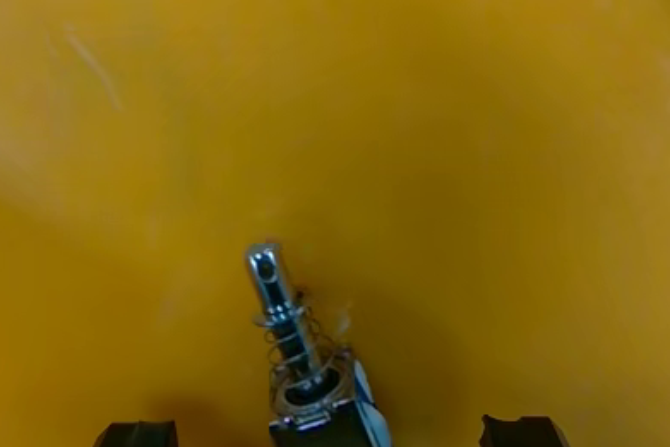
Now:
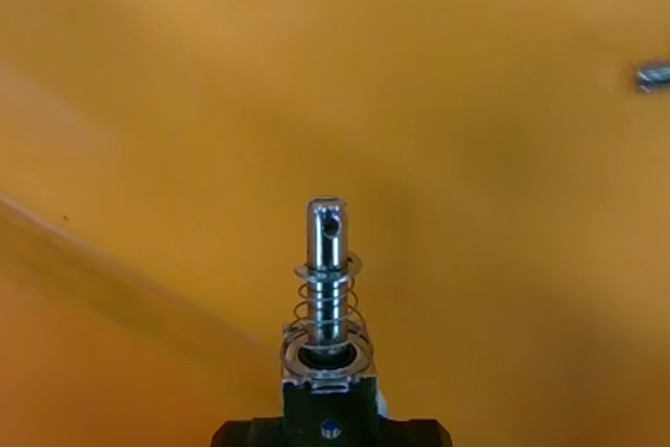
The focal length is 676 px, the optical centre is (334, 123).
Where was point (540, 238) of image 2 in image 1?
out of view
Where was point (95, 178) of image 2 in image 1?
out of view
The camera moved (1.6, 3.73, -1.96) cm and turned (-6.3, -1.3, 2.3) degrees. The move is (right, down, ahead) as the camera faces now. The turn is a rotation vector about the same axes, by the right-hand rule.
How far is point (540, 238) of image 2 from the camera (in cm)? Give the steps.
Same point in image 1: out of view, so can't triangulate
Estimated depth ≈ 14.3 cm
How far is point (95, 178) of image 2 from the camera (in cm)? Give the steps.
Same point in image 1: out of view, so can't triangulate
Estimated depth ≈ 13.9 cm
